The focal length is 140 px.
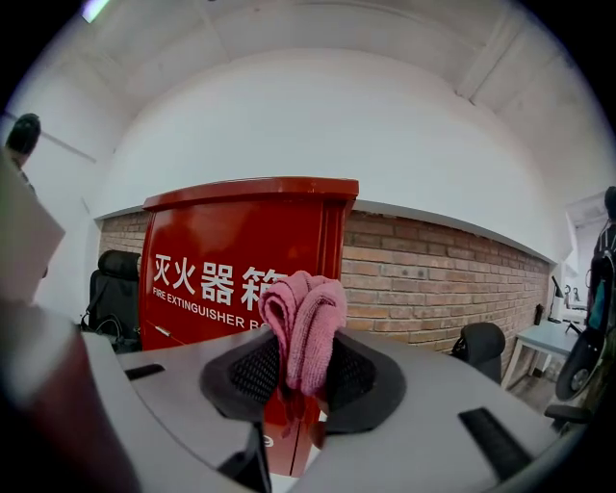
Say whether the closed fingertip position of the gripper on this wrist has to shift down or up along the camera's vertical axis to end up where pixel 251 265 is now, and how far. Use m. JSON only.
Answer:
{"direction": "up", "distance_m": 0.041}

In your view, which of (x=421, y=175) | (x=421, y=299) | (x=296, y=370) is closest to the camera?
(x=296, y=370)

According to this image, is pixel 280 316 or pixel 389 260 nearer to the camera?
pixel 280 316

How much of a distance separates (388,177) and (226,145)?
0.681m

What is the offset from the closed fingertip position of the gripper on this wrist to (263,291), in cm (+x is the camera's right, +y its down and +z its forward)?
(-3.5, -1.6, 3.2)

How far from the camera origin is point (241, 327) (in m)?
0.139

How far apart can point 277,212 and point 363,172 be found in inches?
18.47

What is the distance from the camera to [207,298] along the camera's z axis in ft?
0.483

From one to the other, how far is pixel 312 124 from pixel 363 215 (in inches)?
17.48

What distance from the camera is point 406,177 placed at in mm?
451

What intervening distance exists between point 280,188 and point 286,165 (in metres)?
0.438

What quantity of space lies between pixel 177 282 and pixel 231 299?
94 millimetres

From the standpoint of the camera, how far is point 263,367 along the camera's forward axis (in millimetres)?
70

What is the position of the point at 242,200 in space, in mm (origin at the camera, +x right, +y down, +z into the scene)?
(-71, -59, 150)

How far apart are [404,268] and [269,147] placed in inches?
29.65

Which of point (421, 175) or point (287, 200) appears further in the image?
point (421, 175)

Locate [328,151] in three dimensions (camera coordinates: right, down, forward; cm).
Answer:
(8.6, -38.2, 47.8)

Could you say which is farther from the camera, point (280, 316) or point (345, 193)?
point (345, 193)

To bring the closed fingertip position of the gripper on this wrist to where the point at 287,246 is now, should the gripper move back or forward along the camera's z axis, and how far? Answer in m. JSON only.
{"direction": "forward", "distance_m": 0.032}

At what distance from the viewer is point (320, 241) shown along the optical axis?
0.136 m

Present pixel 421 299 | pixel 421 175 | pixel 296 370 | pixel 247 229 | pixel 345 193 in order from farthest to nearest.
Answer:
pixel 421 299 > pixel 421 175 > pixel 247 229 > pixel 345 193 > pixel 296 370

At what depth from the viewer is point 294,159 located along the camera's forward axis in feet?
1.592

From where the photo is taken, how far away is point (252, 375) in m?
0.061

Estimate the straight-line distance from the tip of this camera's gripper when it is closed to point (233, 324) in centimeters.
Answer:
8.3

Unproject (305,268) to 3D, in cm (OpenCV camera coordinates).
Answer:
(0.0, 1.4, 13.5)

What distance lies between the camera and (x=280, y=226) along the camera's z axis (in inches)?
5.57

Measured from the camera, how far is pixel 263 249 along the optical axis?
14.2cm
